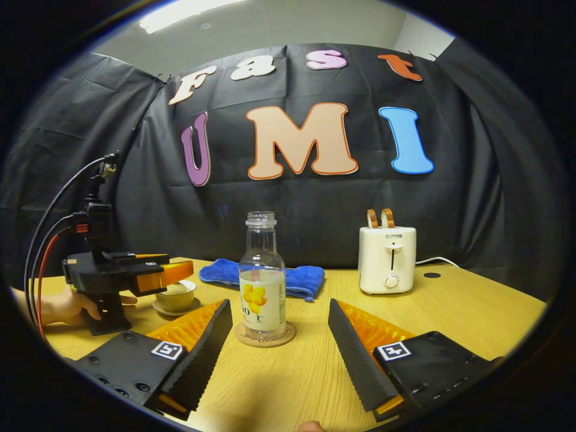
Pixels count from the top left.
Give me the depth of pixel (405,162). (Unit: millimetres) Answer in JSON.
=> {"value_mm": 579}
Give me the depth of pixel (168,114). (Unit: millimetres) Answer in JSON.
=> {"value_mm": 799}
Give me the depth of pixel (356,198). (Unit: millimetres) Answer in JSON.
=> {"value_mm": 629}
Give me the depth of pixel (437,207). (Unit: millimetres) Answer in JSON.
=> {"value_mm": 540}
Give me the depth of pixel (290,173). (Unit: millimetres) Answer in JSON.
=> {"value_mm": 679}
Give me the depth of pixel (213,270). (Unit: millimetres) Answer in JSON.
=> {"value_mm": 527}
